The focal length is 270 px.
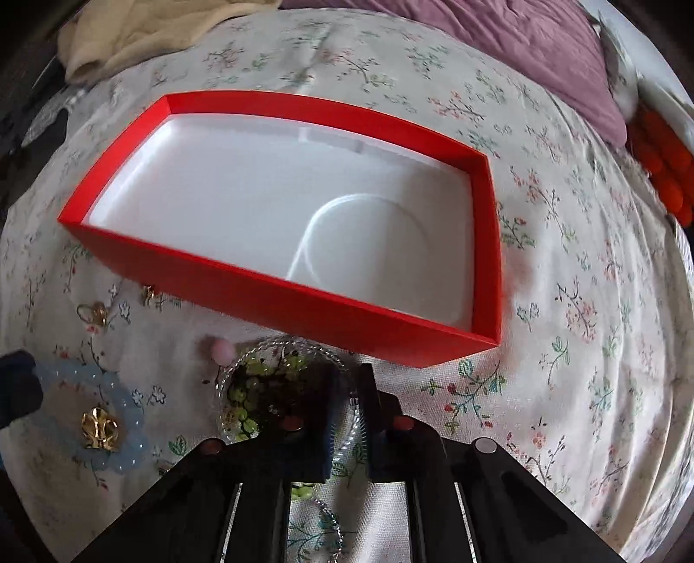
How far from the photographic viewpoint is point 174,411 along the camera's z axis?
0.319 feet

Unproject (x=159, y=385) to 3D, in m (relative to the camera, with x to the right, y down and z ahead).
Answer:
(-0.089, 0.038, 0.099)

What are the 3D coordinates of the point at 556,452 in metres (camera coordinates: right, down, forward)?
(0.126, 0.090, 0.106)

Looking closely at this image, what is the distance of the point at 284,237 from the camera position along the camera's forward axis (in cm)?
9.3

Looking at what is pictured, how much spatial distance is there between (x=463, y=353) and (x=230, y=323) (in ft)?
0.319

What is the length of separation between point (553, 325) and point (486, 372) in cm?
6.5

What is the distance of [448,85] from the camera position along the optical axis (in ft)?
0.621

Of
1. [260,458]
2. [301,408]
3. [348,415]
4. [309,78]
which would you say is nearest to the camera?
[260,458]

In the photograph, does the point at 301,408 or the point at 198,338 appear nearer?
the point at 301,408

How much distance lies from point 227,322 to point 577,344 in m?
0.211

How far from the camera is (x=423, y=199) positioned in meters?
0.105

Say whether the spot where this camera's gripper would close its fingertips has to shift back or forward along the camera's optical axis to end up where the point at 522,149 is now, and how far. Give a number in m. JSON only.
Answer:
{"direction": "forward", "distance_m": 0.056}

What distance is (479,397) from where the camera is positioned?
0.112 meters

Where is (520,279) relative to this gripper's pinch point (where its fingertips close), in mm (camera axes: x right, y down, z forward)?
(104, -52, 10)

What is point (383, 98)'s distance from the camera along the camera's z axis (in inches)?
7.06

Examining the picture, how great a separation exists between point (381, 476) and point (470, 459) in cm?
2.7

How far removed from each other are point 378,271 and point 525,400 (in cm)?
10.6

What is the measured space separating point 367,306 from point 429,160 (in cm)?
8.7

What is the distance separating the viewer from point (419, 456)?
0.064 m

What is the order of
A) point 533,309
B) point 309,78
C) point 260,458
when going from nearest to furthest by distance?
point 260,458
point 533,309
point 309,78

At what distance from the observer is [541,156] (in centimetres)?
18.8

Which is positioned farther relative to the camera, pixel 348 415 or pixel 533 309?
pixel 533 309

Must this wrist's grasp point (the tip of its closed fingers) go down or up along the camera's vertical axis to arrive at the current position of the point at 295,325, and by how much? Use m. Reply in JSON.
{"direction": "up", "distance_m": 0.028}

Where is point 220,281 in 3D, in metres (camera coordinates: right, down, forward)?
(-0.038, -0.007, 0.074)

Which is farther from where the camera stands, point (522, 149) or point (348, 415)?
point (522, 149)

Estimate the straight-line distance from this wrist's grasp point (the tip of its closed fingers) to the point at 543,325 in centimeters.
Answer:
11.8

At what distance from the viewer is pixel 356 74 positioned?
0.586 ft
